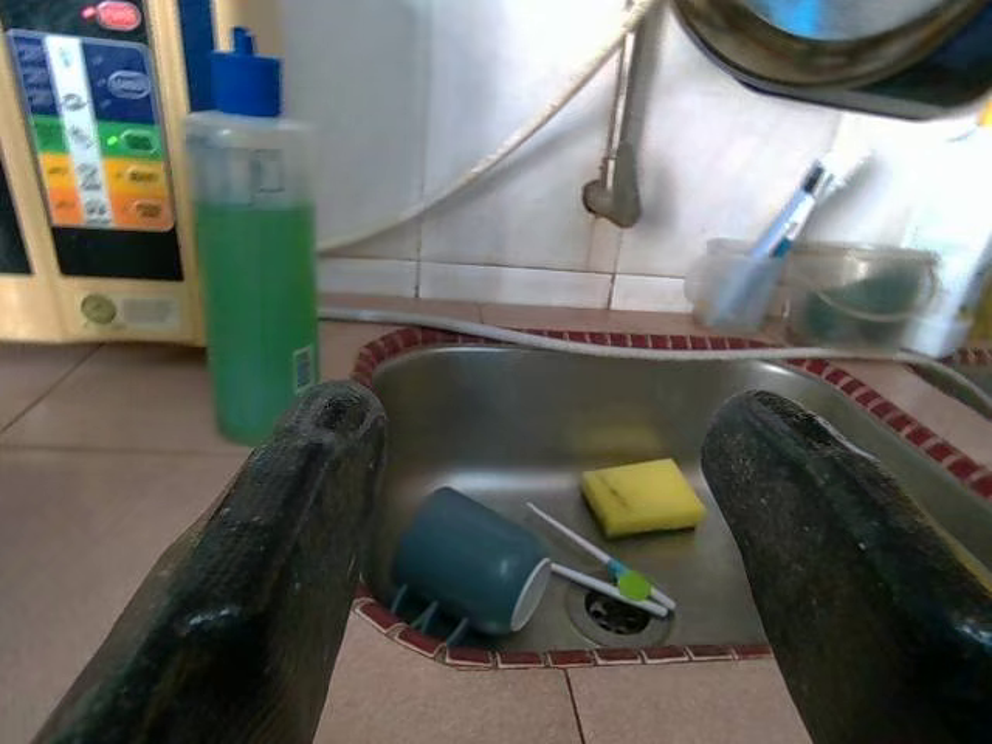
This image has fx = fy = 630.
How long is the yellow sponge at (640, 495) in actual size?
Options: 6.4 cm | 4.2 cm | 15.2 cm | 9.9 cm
9.9 cm
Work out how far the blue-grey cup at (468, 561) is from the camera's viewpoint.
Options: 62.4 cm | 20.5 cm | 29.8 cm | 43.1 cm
43.1 cm
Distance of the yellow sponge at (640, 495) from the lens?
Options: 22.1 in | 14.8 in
22.1 in
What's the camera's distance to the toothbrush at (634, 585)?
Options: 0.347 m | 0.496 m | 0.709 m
0.496 m
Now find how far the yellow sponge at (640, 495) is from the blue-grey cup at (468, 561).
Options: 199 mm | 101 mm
199 mm
